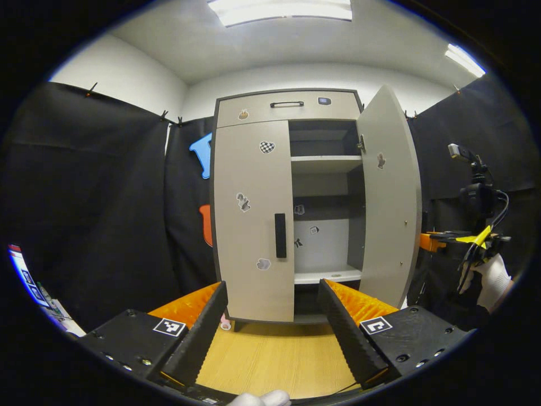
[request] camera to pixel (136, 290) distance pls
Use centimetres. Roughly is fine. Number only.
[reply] 68
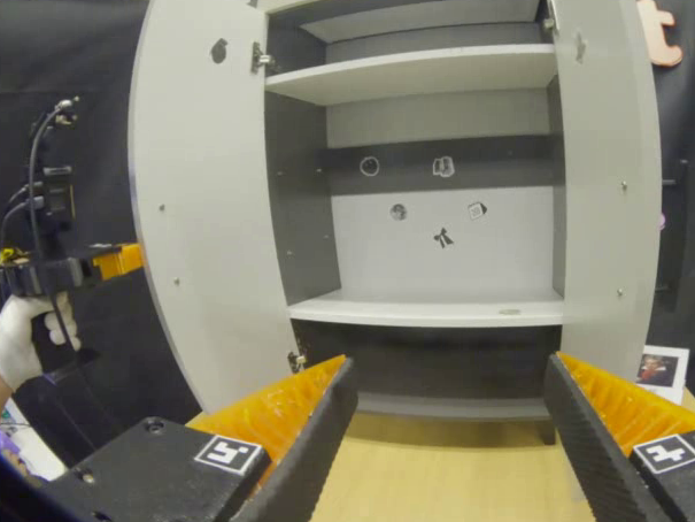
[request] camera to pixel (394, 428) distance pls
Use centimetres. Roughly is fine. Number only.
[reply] 82
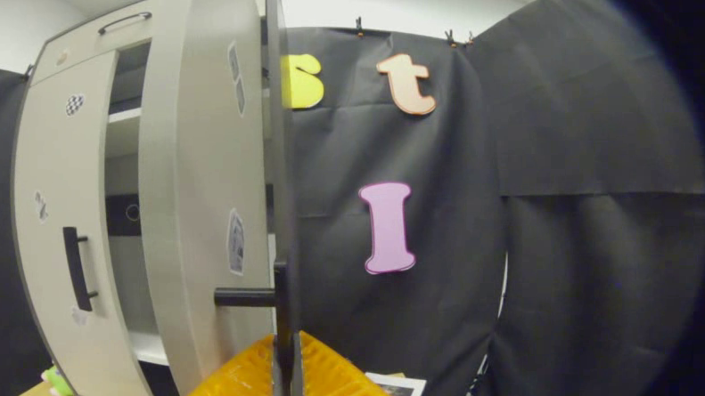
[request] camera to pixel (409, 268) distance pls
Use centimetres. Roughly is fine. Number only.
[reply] 91
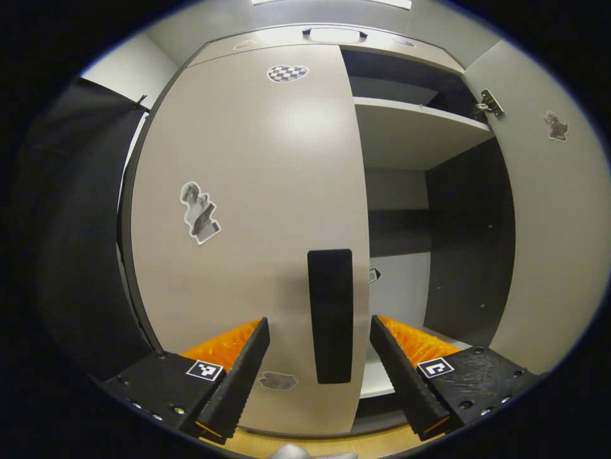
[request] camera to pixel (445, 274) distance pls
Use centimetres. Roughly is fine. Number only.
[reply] 37
